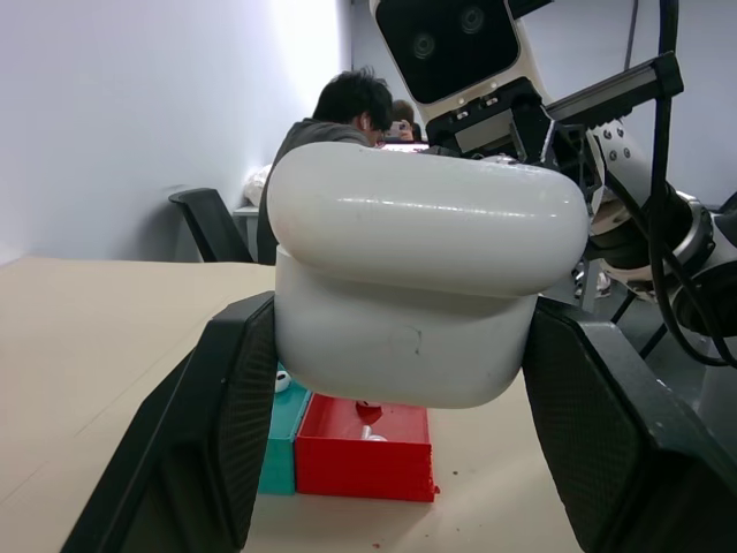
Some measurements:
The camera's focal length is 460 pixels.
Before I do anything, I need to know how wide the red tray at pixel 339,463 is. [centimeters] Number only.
7
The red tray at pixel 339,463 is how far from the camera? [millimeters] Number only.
241
